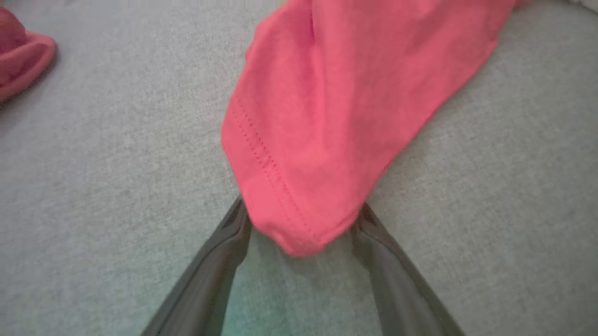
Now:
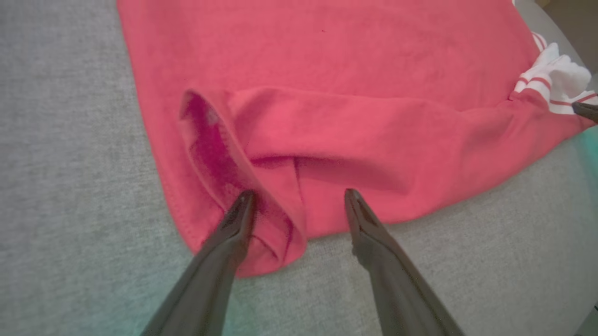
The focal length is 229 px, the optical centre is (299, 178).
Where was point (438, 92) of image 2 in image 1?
out of view
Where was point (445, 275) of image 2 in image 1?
[519, 65]
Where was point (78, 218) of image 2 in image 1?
[230, 51]
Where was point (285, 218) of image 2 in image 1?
moved
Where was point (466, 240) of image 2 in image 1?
[536, 42]
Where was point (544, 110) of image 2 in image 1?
out of view
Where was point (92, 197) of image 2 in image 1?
[236, 43]
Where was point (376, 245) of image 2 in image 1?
on the gripper
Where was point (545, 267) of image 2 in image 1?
out of view
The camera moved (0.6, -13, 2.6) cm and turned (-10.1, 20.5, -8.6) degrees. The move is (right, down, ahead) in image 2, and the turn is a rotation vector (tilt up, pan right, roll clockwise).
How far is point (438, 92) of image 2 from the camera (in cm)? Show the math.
Same point in image 1: out of view, so can't triangulate
Depth by eye: about 16.1 cm
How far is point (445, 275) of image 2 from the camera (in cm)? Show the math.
Same point in image 1: (519, 65)
Lens distortion: too large to triangulate
Depth by eye: about 12.7 cm
